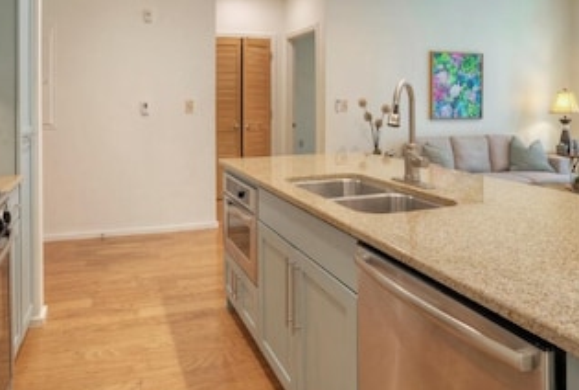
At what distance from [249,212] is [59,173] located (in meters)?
2.58

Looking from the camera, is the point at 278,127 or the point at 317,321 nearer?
the point at 317,321

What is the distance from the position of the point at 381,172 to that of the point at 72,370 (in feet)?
5.66

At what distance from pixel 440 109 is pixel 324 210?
4.48m

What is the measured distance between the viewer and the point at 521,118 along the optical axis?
602 cm

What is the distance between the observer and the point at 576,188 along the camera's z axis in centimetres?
402

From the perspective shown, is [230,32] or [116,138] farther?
[230,32]

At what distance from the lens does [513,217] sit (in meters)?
1.50

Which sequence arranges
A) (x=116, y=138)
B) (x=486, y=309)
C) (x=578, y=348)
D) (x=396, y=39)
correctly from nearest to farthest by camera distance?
(x=578, y=348) < (x=486, y=309) < (x=116, y=138) < (x=396, y=39)

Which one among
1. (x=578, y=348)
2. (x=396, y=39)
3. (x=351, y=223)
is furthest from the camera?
(x=396, y=39)

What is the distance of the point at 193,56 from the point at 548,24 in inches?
181

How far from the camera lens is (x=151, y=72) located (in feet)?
13.7

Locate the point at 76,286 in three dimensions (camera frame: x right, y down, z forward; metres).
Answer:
(-1.45, 0.59, 3.12)

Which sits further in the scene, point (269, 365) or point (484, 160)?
point (484, 160)

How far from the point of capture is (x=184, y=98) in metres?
4.35

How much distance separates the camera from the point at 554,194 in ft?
6.10

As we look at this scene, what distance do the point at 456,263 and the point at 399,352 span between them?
0.27m

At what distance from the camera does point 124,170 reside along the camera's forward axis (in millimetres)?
4245

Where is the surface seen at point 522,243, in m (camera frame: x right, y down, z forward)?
(0.57, 0.11, 1.24)

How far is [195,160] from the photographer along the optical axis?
4.50 m

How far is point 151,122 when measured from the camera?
427 cm

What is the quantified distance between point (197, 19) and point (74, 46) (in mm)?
1174

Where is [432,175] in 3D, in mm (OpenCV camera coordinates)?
(655, -109, 2237)
